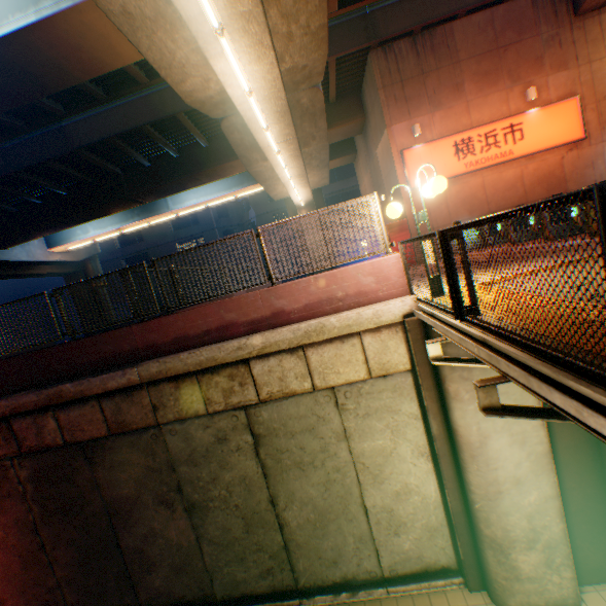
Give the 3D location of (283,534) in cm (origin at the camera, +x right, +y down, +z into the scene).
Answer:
(-46, 528, 742)

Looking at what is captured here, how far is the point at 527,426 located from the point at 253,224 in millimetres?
38478

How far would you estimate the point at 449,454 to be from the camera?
21.5 ft

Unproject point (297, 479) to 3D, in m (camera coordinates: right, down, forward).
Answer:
(-0.13, 3.92, 7.23)

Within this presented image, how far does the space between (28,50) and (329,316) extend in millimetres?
9282

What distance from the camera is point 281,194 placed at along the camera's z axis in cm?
2451

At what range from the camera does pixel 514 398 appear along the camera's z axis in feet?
19.1

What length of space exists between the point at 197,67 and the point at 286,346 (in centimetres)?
755

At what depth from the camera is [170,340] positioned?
7235 millimetres

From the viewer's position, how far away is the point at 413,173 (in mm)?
13753

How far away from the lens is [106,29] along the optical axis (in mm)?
7605

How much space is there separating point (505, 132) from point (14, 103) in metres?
16.6

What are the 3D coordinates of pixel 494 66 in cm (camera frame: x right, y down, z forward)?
(745, -924, 1323)

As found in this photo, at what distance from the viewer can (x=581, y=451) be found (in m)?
6.21

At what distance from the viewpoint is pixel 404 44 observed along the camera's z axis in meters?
13.4

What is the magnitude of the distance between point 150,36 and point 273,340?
23.2 ft

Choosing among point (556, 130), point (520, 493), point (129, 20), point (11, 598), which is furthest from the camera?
point (556, 130)

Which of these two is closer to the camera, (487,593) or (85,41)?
(487,593)

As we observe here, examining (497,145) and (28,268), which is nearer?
(497,145)

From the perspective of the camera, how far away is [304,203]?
87.5 ft

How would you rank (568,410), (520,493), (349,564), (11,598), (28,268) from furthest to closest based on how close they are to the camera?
(28,268) > (11,598) > (349,564) > (520,493) > (568,410)

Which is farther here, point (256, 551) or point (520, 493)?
point (256, 551)

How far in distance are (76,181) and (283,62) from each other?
49.7ft
